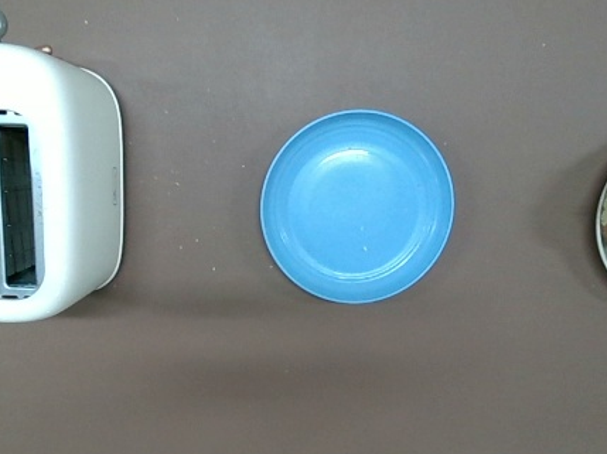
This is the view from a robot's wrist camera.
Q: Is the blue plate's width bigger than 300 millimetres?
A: Nope
